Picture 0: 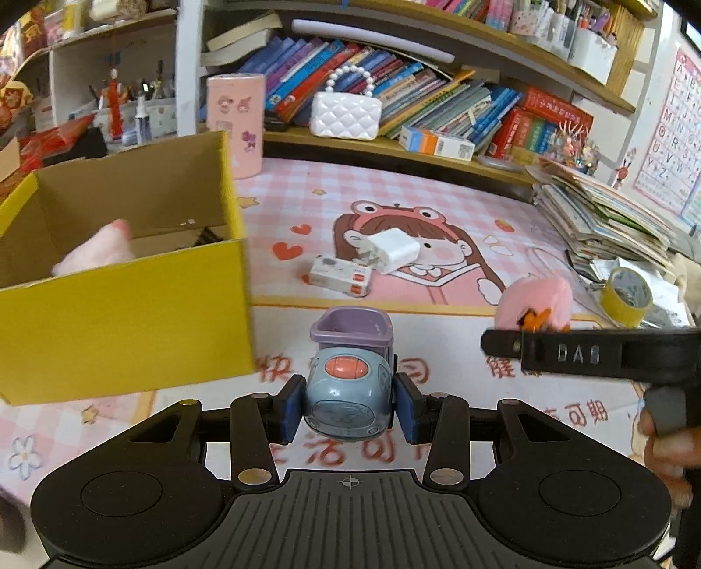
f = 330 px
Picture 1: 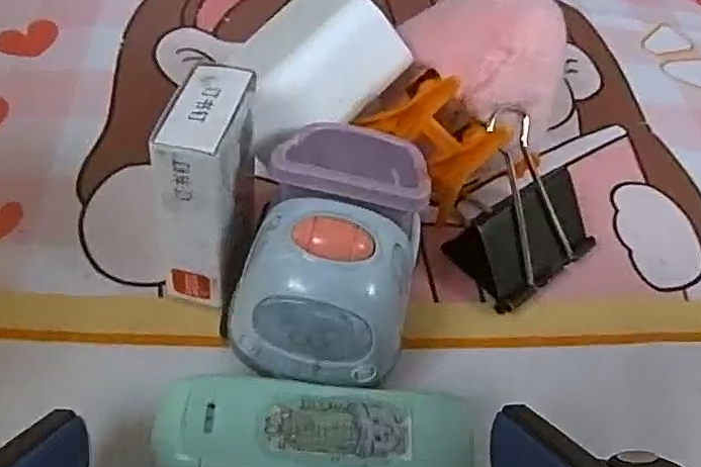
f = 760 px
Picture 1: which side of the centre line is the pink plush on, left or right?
right
